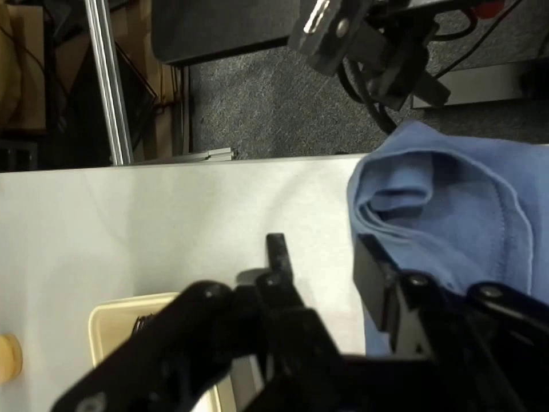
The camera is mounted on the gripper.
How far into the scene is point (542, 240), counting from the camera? 230 millimetres
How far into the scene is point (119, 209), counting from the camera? 450 millimetres
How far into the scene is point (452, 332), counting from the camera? 99 millimetres
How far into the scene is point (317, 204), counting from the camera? 308 millimetres
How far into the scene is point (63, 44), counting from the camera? 1820 millimetres
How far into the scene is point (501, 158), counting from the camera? 235 millimetres
